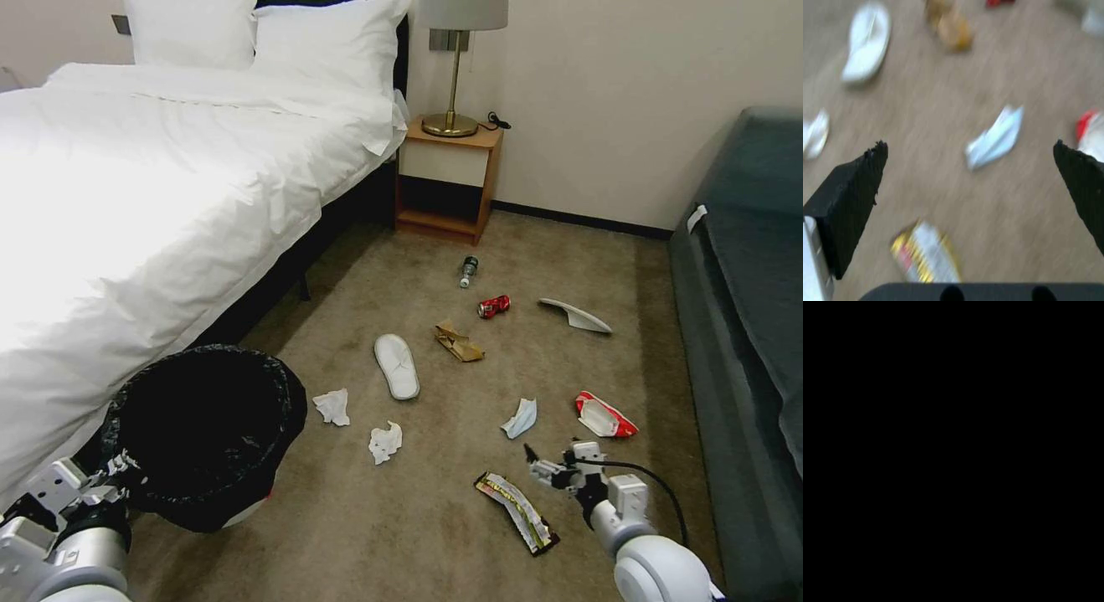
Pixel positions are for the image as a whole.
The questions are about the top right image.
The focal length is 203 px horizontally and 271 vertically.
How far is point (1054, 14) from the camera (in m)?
0.682
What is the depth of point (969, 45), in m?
0.574
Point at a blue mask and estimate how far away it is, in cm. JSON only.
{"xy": [995, 138], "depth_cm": 41.4}
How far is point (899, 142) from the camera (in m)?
0.428
